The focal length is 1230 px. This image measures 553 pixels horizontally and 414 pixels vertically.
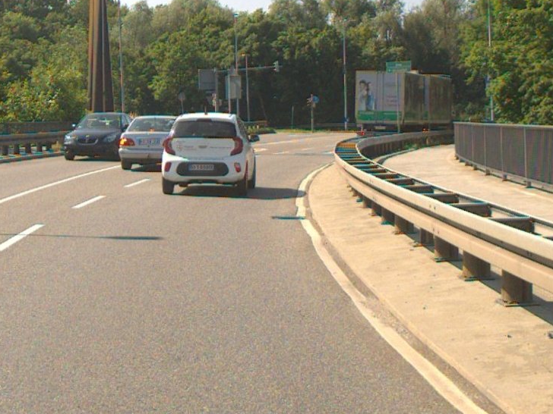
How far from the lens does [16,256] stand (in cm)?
1299

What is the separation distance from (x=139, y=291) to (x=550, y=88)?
4664 centimetres

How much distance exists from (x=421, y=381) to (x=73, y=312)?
3354mm

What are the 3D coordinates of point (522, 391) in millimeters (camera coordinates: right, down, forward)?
(1302, 938, 6913)

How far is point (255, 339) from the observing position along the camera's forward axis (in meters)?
8.72

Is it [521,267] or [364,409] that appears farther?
[521,267]

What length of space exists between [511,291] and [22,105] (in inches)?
1838

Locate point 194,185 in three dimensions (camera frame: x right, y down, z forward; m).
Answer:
(-1.52, -0.38, 22.75)

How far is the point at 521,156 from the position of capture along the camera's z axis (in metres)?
21.6

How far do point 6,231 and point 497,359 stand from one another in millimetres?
9235

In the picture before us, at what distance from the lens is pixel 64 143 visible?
4566 cm

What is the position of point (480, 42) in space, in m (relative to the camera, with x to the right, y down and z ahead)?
(11.38, -8.83, 70.41)

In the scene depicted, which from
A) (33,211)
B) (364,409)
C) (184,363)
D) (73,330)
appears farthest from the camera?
(33,211)

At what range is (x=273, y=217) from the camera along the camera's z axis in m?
18.6

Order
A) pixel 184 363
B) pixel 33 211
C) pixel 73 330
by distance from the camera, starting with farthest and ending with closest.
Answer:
pixel 33 211, pixel 73 330, pixel 184 363

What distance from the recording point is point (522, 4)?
64967 millimetres

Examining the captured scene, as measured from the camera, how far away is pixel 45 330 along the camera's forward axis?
8.83m

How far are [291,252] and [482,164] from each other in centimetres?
1316

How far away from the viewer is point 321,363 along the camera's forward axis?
7921 millimetres

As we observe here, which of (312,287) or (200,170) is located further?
(200,170)

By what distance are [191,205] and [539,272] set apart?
13659 mm

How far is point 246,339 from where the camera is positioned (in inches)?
343

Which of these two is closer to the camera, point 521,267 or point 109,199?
point 521,267
